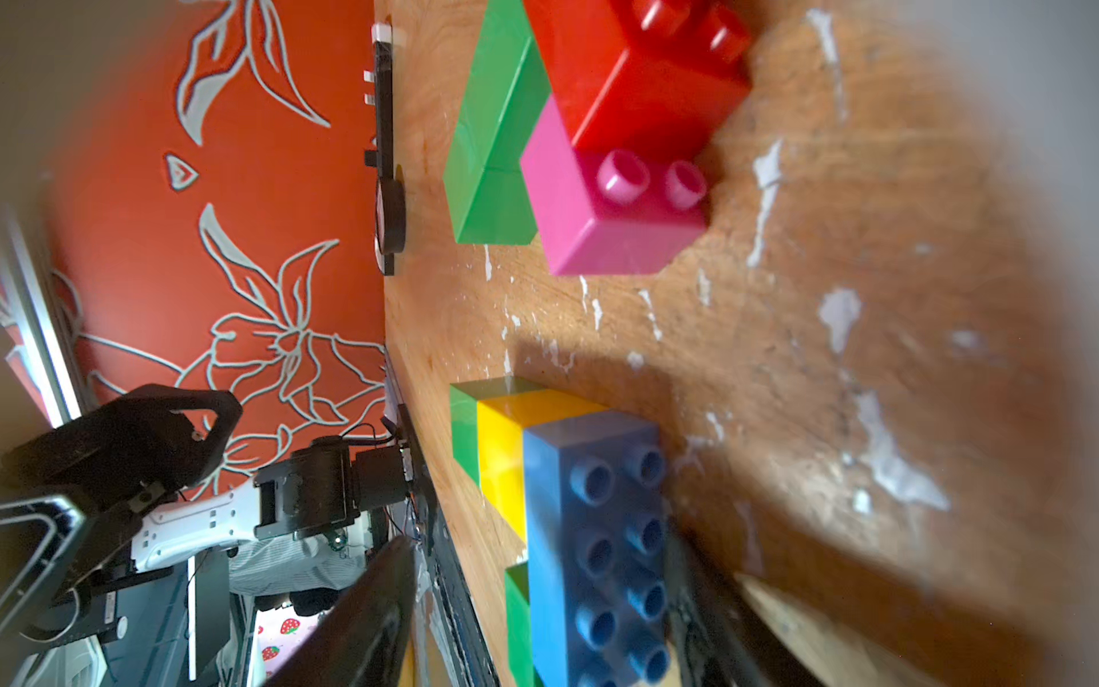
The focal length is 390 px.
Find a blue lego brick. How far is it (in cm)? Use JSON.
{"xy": [593, 461], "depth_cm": 8.2}
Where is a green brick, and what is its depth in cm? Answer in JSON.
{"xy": [467, 451], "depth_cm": 14.8}
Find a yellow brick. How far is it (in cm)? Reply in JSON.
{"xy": [494, 425], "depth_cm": 11.9}
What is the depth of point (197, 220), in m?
0.525
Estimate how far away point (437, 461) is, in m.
0.355
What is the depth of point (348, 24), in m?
0.537
